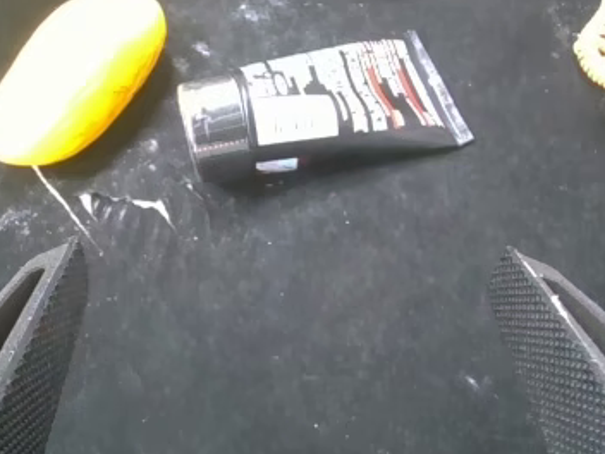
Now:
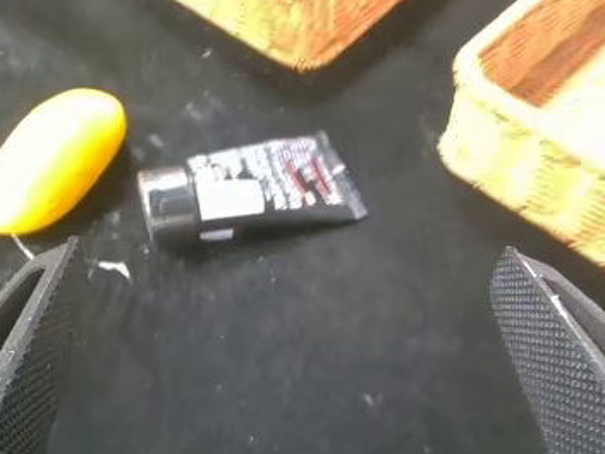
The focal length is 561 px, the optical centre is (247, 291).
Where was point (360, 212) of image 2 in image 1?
[463, 136]
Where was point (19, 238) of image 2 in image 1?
[41, 170]
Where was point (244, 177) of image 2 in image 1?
[314, 91]
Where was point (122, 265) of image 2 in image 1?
[160, 204]
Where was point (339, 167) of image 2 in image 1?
[437, 77]
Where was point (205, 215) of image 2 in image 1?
[262, 140]
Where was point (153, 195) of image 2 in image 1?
[198, 115]
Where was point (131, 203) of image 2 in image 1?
[171, 126]
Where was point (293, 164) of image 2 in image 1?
[377, 73]
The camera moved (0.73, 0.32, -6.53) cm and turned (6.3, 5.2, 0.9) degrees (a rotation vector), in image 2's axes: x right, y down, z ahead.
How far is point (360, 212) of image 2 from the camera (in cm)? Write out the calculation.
In image 1: (463, 136)
Lens distortion: small
With the camera's turn undone = (463, 136) rotated by (-6.3, -5.2, -0.9) degrees = (400, 201)
Parallax in x = 400 - 360 = 40 px
Pixels from centre = 400 - 247 = 153 px
Depth = (focal length * move right - pixels from centre * move ahead) / parallax = (561 * 0.73 - 153 * (-6.53)) / 40 = (409.53 - (-999.09)) / 40 = 1408.62 / 40 = 35.2 cm
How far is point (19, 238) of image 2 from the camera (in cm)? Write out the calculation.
In image 1: (41, 170)
Lens distortion: small
With the camera's turn undone = (41, 170) rotated by (-6.3, -5.2, -0.9) degrees = (-16, 234)
Parallax in x = -16 - 19 = -35 px
Pixels from centre = -16 - 247 = -263 px
Depth = (focal length * move right - pixels from centre * move ahead) / parallax = (561 * 0.73 - (-263) * (-6.53)) / (-35) = (409.53 - 1717.39) / (-35) = -1307.86 / (-35) = 37.4 cm
